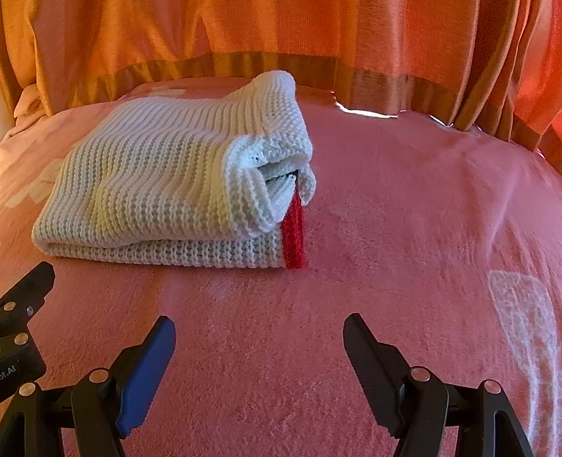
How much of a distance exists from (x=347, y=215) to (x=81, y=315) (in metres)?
0.222

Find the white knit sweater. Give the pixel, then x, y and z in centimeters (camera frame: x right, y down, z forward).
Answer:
[170,192], at (-6.4, -2.2, 15.1)

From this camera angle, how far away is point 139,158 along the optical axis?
0.176 meters

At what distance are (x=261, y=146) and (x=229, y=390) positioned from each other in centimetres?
14.2

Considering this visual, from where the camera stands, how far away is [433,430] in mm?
47

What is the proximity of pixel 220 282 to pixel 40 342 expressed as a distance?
0.146 meters

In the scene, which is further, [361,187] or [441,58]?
[441,58]

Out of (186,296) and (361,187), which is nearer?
(186,296)

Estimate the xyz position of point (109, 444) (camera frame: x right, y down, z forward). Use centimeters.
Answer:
(-3.9, 4.9, 3.9)

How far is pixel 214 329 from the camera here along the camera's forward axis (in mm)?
152

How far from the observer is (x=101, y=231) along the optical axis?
0.510 ft

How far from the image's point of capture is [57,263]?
0.174 m

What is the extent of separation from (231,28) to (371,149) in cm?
32.9

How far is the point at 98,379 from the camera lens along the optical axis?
2.36 inches

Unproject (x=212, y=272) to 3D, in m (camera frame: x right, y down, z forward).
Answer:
(-0.046, 0.029, 0.181)

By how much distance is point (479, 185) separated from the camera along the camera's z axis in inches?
11.12

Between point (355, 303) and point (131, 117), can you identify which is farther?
point (131, 117)

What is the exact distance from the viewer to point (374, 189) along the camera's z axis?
10.09 inches
